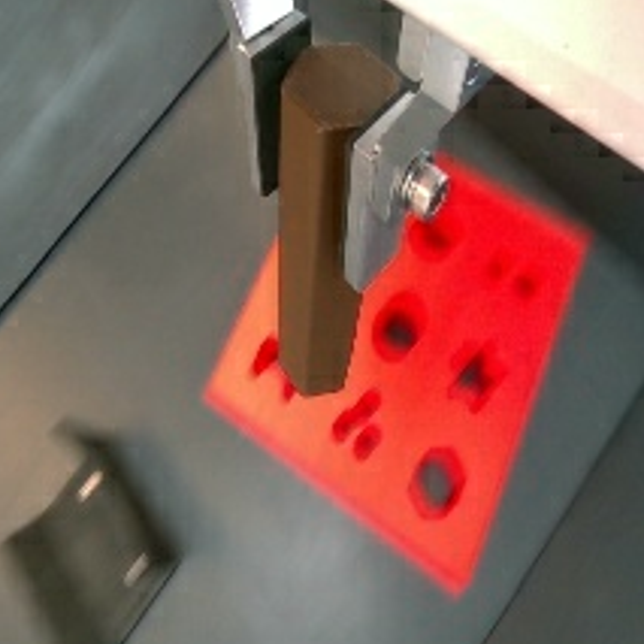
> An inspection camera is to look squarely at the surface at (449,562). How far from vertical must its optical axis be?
0 deg
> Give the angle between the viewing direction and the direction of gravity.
17 deg
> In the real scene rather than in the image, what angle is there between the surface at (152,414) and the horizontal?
0 deg
